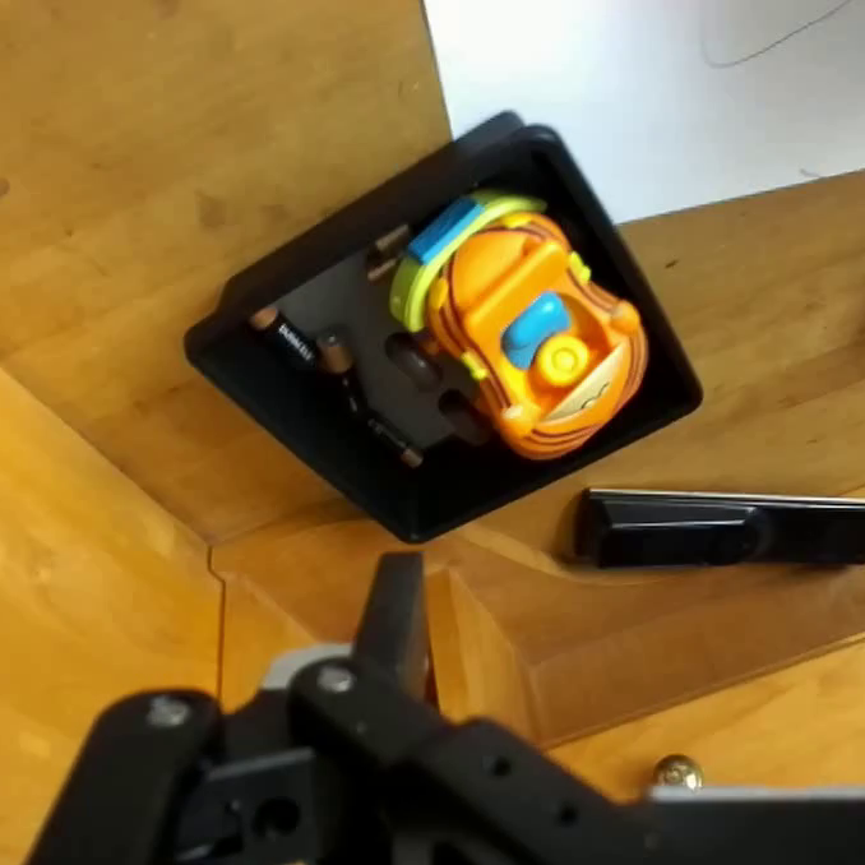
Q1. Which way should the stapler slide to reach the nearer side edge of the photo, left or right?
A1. right

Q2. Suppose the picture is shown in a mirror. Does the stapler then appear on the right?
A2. no

